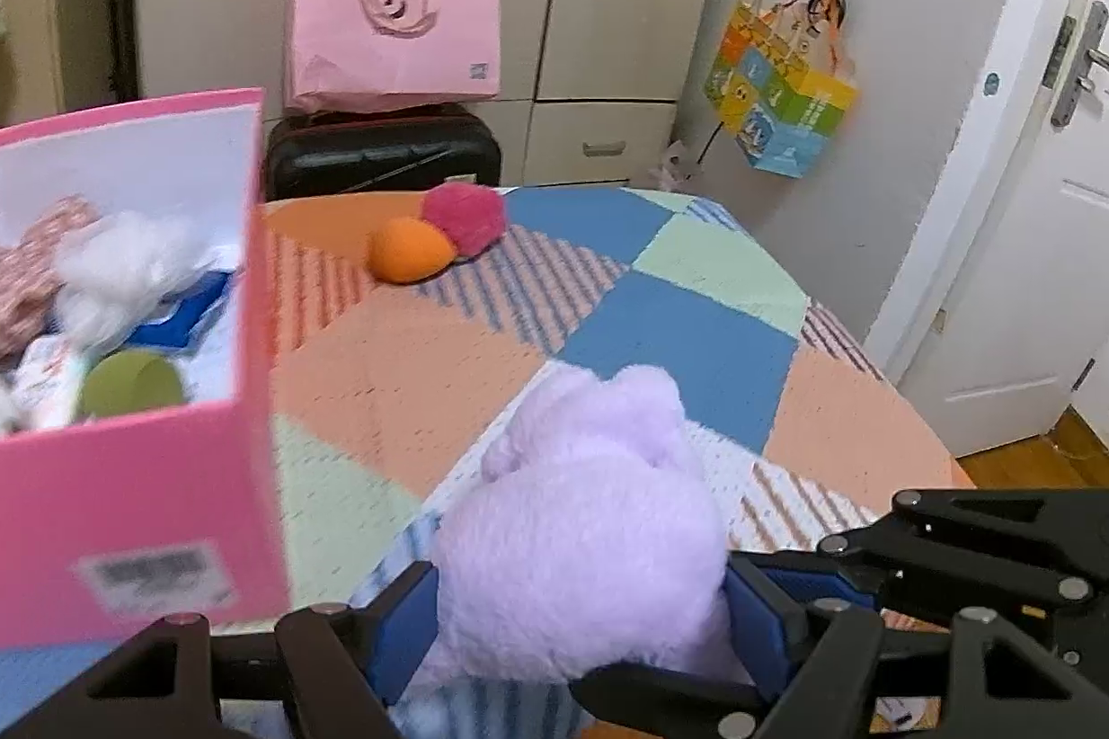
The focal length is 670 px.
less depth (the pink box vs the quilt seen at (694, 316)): The pink box
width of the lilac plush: 0.069 m
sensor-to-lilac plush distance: 0.148 m
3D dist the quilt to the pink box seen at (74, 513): 0.363 m
